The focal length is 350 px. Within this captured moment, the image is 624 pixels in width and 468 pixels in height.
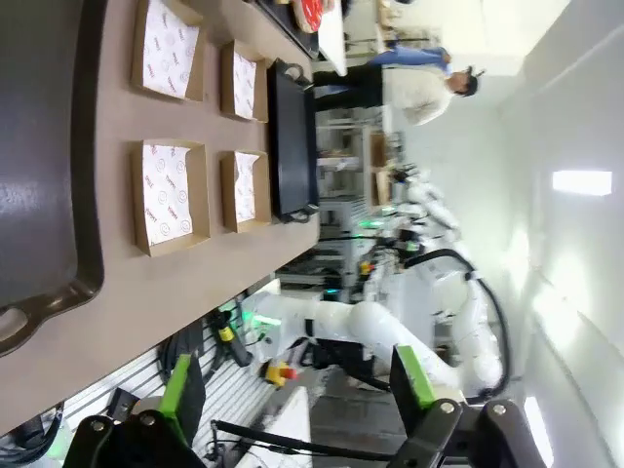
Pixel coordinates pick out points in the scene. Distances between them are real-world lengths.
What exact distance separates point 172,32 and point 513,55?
426.4 cm

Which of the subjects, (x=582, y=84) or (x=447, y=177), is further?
(x=447, y=177)

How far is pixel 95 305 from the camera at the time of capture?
0.352 m

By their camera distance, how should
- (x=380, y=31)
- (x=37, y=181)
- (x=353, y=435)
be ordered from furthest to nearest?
(x=353, y=435) > (x=380, y=31) > (x=37, y=181)

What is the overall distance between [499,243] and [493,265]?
0.291 meters

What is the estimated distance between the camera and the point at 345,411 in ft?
13.522

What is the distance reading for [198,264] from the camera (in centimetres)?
55.2

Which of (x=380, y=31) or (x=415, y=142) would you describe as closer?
(x=380, y=31)

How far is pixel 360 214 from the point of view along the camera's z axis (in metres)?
2.995

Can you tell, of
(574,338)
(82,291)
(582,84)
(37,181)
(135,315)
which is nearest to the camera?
(37,181)

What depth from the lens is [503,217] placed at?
12.795 feet

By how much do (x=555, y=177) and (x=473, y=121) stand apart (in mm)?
1449

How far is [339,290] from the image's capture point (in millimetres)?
2855

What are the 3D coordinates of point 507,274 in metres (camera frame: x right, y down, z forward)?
(2.535, 0.422, 3.946)

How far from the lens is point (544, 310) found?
299.0 centimetres

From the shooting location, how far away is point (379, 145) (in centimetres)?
242.4

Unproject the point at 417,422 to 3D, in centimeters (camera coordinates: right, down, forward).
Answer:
(3.5, 5.7, 9.7)

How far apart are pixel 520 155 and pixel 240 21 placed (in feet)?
13.218

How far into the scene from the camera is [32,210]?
0.270m

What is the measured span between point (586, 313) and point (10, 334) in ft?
10.760

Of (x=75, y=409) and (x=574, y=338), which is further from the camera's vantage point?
(x=574, y=338)

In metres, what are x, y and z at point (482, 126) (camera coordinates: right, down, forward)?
(2.197, -1.429, 3.883)

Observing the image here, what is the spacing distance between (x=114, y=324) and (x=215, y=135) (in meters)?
0.366
